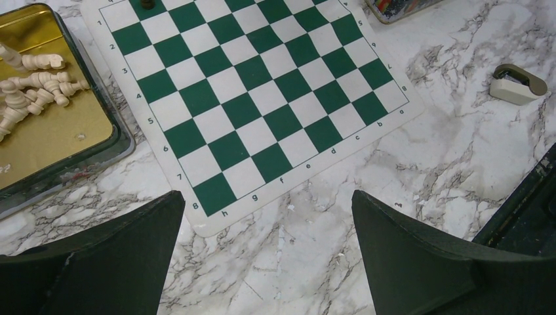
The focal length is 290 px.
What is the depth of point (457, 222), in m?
0.350
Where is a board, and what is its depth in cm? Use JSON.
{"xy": [265, 86], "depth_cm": 35.7}
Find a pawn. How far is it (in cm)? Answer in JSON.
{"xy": [52, 84], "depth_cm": 30.8}
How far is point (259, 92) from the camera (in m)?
0.355
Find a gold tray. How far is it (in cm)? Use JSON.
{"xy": [52, 134], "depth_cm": 30.8}
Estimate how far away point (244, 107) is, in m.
0.347
